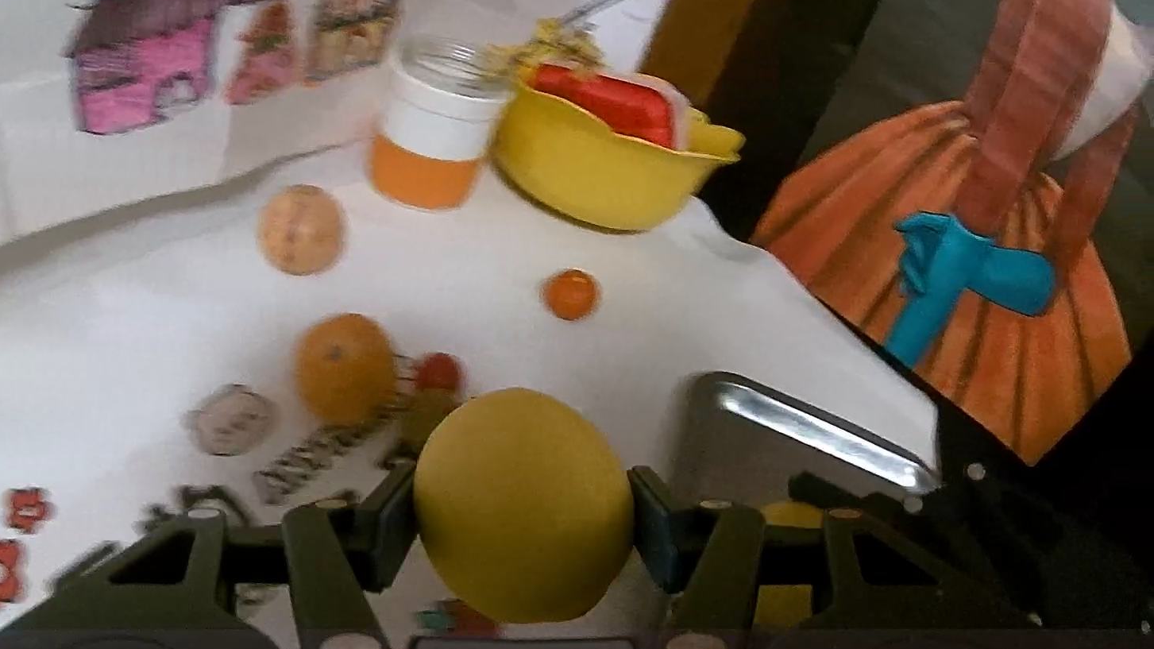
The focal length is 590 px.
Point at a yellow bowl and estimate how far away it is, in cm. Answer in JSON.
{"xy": [598, 164], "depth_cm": 39.7}
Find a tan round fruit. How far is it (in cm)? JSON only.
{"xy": [299, 230], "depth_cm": 28.8}
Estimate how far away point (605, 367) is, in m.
0.34
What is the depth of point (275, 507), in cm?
20.4
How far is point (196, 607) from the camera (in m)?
0.06
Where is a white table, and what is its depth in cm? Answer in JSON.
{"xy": [677, 291], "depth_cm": 43.4}
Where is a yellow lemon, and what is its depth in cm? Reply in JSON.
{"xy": [522, 504], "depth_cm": 11.7}
